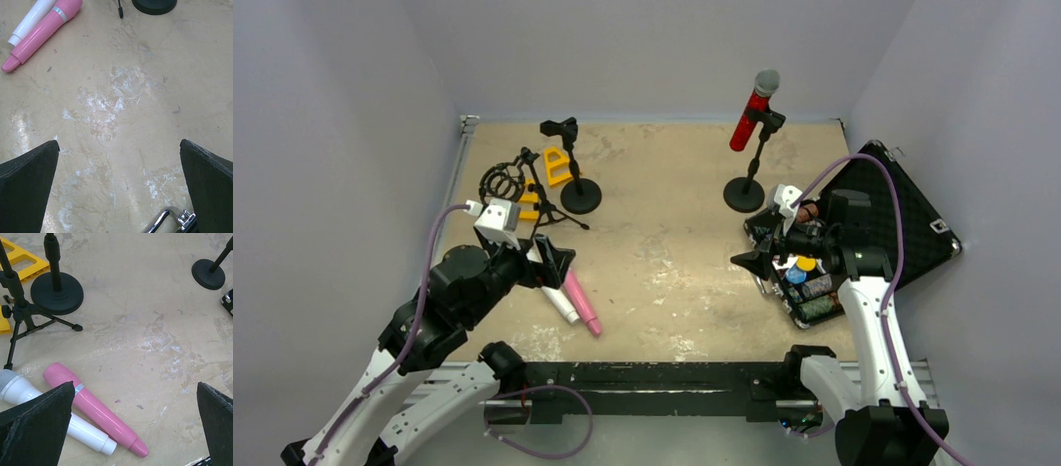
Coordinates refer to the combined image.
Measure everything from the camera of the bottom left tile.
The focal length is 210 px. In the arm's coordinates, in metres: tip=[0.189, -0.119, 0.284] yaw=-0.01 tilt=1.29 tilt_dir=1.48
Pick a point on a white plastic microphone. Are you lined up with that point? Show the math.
White plastic microphone: pixel (18, 389)
Spot straight below the gripper: (103, 423)
Error right in the image: about -0.140 m
Error up in the image: about 0.045 m
Image right, in the arm's axes = (cos(yaw), sin(yaw)) = (cos(-0.01), sin(-0.01)) = (1.000, -0.010)
Image up, in the arm's axes = (-sin(yaw), cos(yaw)) = (0.010, 1.000)
Move = error right * image right + error up * image up = -0.140 * (1.000, -0.010) + 0.045 * (0.010, 1.000) = (-0.140, 0.046) m
Goal = tip + move = (0.189, -0.119) + (-0.140, 0.046) = (0.049, -0.073) m
Distance to move = sqrt((-0.140)^2 + 0.046^2) = 0.147 m
Lined up (within 0.02 m)? 0.147 >= 0.02, so no
